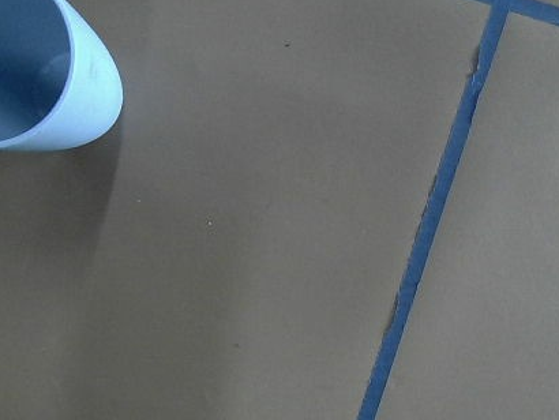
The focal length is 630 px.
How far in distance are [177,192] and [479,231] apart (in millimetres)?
177

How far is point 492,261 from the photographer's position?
1.187 feet

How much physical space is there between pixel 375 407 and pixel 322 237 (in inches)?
4.16

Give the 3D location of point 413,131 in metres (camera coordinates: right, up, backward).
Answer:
(0.077, 0.045, -0.364)

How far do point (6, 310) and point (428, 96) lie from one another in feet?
0.910

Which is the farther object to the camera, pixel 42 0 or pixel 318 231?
pixel 318 231

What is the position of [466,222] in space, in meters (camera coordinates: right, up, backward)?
(0.109, -0.007, -0.363)

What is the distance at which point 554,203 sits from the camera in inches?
14.16

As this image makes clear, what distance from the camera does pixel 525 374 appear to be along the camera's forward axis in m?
0.361

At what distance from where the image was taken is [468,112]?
14.26 inches

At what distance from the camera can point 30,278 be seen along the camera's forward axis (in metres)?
0.376

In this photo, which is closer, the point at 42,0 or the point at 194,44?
the point at 42,0

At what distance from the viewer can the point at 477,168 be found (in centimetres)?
36.2

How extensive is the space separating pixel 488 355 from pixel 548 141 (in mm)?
129

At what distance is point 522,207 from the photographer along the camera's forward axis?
0.361m

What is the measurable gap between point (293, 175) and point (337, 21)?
3.57 inches

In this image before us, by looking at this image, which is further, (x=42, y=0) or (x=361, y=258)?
(x=361, y=258)

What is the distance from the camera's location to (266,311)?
36.9cm

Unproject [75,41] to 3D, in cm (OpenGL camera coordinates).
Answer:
(-8.3, 6.9, -26.8)

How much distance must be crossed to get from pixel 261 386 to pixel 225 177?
0.410 feet

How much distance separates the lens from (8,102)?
350 millimetres
